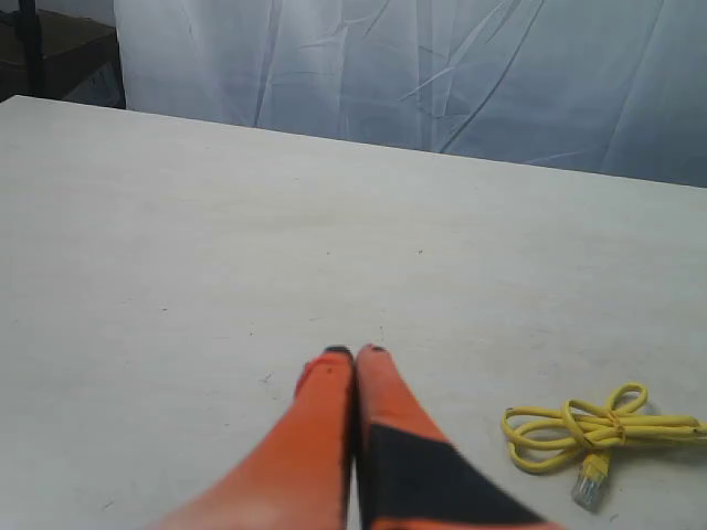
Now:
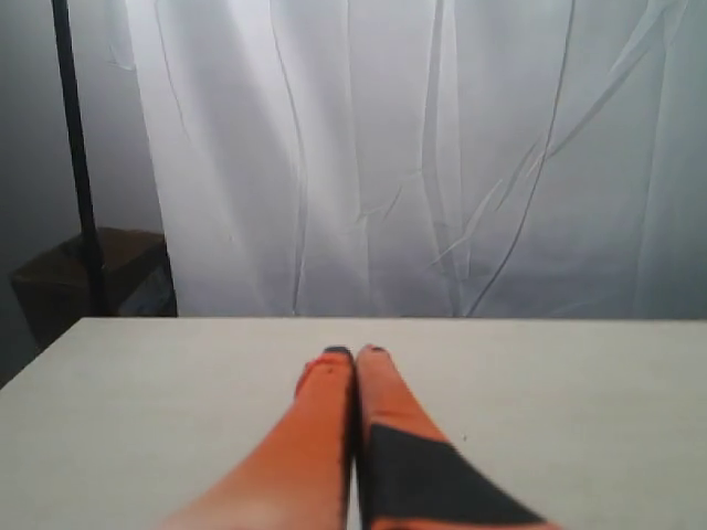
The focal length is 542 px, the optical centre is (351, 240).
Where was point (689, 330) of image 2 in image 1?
[656, 186]
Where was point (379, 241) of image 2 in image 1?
[356, 60]
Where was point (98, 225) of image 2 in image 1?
[39, 7]
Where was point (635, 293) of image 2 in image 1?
[608, 151]
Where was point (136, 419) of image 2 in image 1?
[74, 191]
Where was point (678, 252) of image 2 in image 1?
[661, 113]
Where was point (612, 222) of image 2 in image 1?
[604, 71]
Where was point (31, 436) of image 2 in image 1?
out of view
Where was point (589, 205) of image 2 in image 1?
[585, 48]
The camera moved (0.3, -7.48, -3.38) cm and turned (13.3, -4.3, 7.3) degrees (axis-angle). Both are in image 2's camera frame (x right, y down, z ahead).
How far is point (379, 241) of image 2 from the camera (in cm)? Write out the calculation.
Same point in image 1: (356, 60)
Lens distortion: small
Without the rotation = (356, 60) rotated by (-13.3, 4.3, -7.3) degrees = (382, 190)
Disparity in y = 190 - 241 = -51 px
Pixels from centre = 190 - 240 = -50 px
Depth = (focal length * move down - pixels from centre * move ahead) / disparity = (542 * (-7.48) - (-50) * (-3.38)) / (-51) = (-4054.16 - 169) / (-51) = -4223.16 / (-51) = 82.8 cm
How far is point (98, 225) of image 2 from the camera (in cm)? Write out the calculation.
Same point in image 1: (39, 7)
Lens distortion: small
Without the rotation = (39, 7) rotated by (-13.3, 4.3, -7.3) degrees = (91, 185)
Disparity in y = 185 - 225 = -40 px
Pixels from centre = 185 - 240 = -55 px
Depth = (focal length * move down - pixels from centre * move ahead) / disparity = (542 * (-7.48) - (-55) * (-3.38)) / (-40) = (-4054.16 - 185.9) / (-40) = -4240.06 / (-40) = 106.0 cm
